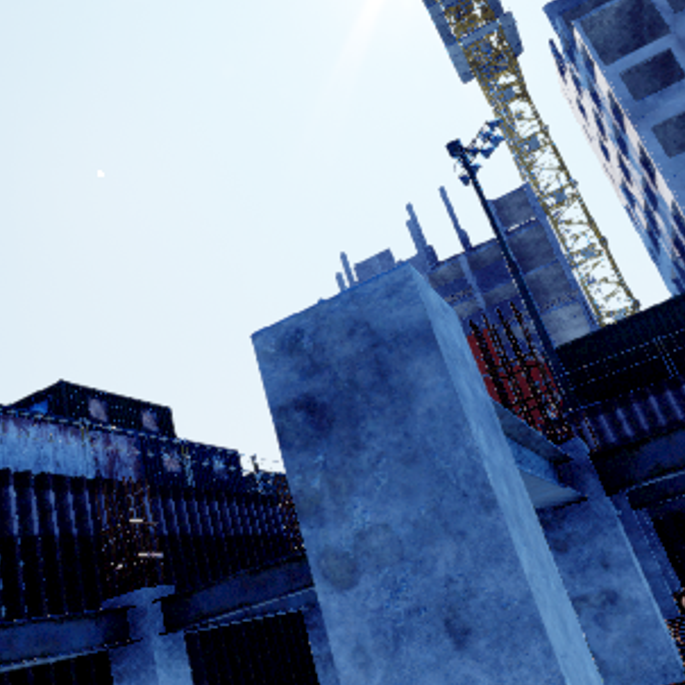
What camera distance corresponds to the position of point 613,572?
6507mm

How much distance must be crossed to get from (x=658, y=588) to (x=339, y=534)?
1005 cm

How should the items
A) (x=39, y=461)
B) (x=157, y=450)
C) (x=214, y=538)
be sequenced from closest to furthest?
1. (x=39, y=461)
2. (x=214, y=538)
3. (x=157, y=450)

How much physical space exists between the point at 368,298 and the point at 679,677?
211 inches

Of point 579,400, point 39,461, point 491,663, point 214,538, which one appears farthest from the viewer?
point 579,400

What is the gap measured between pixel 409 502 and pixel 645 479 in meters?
5.31

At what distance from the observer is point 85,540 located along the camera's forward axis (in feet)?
47.3

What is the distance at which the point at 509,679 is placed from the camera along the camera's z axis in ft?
6.50

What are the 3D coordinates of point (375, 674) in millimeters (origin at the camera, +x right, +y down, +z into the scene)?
(81, 929, 2112)

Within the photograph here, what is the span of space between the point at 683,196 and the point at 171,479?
3116cm

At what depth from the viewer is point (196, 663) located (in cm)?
1619

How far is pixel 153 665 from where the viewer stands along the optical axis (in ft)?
26.2

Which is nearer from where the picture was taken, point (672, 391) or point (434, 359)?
point (434, 359)

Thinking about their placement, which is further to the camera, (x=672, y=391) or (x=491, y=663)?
(x=672, y=391)

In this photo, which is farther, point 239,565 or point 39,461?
point 239,565

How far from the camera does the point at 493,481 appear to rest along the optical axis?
7.05ft

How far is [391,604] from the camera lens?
7.02 ft

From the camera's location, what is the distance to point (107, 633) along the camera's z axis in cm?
786

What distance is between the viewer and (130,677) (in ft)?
26.4

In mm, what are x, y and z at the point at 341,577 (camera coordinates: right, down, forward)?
(-15, 693, 2210)

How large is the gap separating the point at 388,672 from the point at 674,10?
2077 inches

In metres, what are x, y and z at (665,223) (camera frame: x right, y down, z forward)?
(19.46, -7.38, 45.65)

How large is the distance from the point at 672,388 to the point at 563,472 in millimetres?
17952
